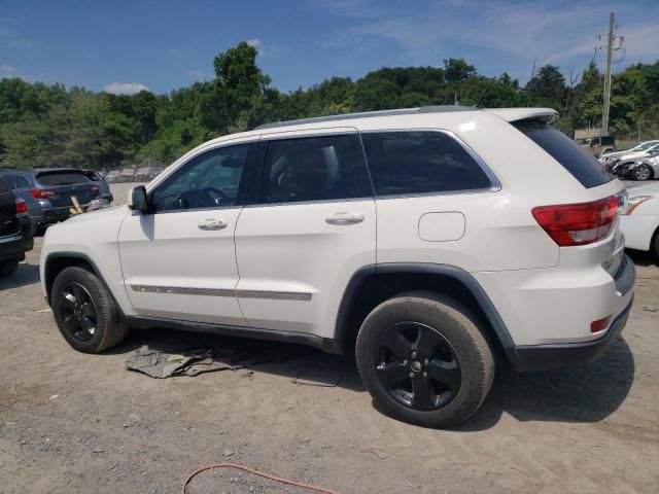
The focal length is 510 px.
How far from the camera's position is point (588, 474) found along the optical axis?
2.61 metres

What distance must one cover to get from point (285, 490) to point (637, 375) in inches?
104

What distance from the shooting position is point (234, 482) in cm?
274

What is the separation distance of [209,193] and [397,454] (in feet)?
7.42

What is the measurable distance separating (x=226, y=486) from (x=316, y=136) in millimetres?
2169

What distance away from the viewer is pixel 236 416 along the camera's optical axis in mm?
3422

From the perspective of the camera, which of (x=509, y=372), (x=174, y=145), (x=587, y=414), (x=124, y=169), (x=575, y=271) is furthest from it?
(x=174, y=145)

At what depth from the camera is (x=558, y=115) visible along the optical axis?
3402 millimetres

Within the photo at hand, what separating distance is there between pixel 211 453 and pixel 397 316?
4.45 ft

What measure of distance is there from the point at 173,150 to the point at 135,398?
56.1 metres

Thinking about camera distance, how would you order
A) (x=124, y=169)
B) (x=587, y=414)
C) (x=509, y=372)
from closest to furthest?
(x=587, y=414) < (x=509, y=372) < (x=124, y=169)

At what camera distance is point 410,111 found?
327cm

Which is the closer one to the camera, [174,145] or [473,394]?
[473,394]

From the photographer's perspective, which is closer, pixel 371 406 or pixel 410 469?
pixel 410 469

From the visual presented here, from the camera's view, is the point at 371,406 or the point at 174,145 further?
the point at 174,145

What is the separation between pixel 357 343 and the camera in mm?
3188

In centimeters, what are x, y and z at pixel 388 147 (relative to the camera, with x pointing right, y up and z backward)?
(36, 61, -313)

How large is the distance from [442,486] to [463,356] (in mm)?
677

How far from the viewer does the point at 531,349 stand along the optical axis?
9.04ft

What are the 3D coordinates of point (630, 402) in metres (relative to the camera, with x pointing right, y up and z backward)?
(1.92, -1.00, -3.28)

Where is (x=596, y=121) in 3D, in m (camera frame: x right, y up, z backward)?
(29.65, 13.88, -57.00)

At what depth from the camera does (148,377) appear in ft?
13.5

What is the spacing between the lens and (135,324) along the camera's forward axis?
434 centimetres
